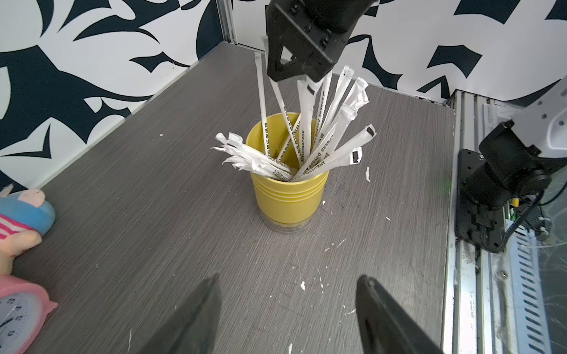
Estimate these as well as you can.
Operator: Camera distance of the spot at pixel 332,205? Give it in m. Leave out the unit.
Robot: 0.422
Operator: Guess how far the spot at pixel 233,54 is from the lens. Give it in m. Leave out the unit.
Robot: 0.703
Operator: Tell me the distance from the camera to the spot at pixel 141,31. Give it in m. Leave out the unit.
Robot: 0.519
Operator: I want to know how far the spot at pixel 163,158 is from the camera. Give it in m. Leave out the unit.
Robot: 0.477
Operator: What's the depth of the spot at pixel 439,232 in this frame? Give it in m. Leave out the unit.
Robot: 0.397
Operator: What's the camera depth reading for the spot at pixel 25,143? Give it in m. Leave out the unit.
Robot: 0.414
Operator: Please estimate how far the spot at pixel 141,31 lies from the spot at pixel 439,232. Give it in m. Leave out the unit.
Robot: 0.742
Operator: Depth estimate for the spot at pixel 353,232, please. Give it in m. Leave out the unit.
Robot: 0.396
